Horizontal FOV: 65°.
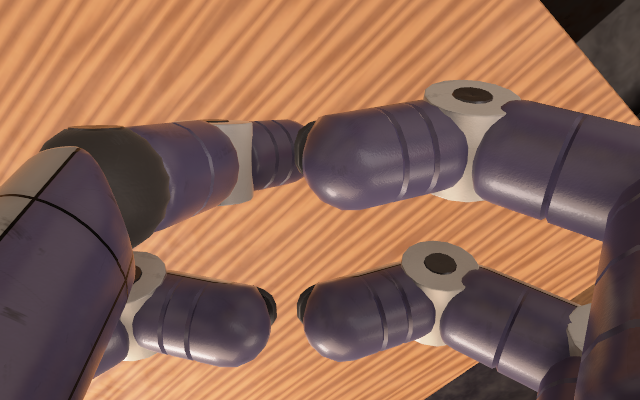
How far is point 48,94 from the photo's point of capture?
0.481 meters

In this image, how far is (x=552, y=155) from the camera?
0.386 ft

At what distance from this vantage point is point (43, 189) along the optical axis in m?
0.090

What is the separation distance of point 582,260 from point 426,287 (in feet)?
1.897

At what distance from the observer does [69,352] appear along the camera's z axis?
0.073 meters

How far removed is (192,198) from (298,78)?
1.235 feet

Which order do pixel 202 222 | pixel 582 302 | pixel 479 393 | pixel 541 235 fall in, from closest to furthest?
pixel 202 222, pixel 541 235, pixel 479 393, pixel 582 302

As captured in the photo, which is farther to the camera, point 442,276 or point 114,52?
point 114,52

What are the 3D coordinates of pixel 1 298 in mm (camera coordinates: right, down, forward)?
(-44, 14, 70)

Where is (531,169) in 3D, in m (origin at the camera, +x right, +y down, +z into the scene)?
(0.050, -0.007, 0.120)

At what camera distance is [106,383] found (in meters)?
0.715

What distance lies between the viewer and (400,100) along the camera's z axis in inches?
20.06

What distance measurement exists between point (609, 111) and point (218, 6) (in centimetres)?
41.2

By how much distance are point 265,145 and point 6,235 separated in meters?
0.101

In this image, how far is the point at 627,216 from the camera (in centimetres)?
9.8

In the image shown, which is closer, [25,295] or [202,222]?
[25,295]

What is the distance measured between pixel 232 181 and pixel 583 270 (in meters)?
0.634

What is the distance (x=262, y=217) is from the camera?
577 millimetres

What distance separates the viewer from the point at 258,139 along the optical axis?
0.170 meters

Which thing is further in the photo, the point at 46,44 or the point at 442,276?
the point at 46,44

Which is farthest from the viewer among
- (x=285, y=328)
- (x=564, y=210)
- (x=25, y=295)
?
(x=285, y=328)

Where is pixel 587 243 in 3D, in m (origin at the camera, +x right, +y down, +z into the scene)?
(0.335, 0.054, 0.633)
